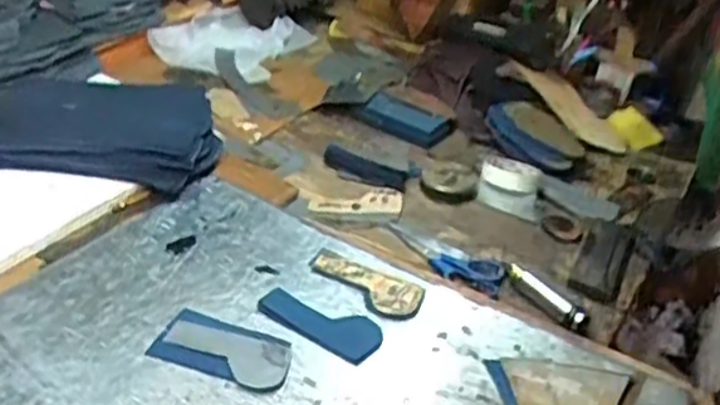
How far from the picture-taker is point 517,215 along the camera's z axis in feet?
3.272

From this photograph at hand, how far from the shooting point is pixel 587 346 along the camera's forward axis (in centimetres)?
74.9

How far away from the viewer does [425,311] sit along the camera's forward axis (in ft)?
2.588

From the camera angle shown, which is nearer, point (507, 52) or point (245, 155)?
point (245, 155)

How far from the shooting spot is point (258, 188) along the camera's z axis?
3.224 ft

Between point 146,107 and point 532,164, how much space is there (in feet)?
1.806

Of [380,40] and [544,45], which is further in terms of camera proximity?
[380,40]

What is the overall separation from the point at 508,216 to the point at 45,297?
58.0 centimetres

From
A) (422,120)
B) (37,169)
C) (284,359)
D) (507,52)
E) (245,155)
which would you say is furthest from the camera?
(507,52)

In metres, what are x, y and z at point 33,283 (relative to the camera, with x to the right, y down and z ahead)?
(-0.346, 0.086, 0.780)

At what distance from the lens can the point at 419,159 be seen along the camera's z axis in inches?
42.04

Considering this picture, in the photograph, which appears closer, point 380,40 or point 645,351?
point 645,351

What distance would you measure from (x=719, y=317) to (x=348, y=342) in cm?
71.8

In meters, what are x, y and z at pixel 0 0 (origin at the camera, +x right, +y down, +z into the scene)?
(-0.503, -0.283, 1.024)

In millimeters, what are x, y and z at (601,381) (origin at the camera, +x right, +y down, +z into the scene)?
(228, 169, 700)

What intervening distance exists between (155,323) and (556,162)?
2.156 ft

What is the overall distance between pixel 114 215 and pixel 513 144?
0.591m

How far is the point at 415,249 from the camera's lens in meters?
0.921

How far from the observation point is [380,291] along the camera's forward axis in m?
0.801

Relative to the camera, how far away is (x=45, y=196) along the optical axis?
34.66 inches

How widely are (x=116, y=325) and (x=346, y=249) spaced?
26.8cm

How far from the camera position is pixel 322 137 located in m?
1.114

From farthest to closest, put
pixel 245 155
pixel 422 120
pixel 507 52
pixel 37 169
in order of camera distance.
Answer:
1. pixel 507 52
2. pixel 422 120
3. pixel 245 155
4. pixel 37 169
